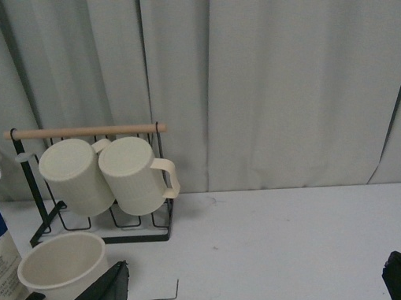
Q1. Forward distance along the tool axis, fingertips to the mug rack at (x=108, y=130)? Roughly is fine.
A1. 40 cm

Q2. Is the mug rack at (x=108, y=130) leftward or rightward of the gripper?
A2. Left

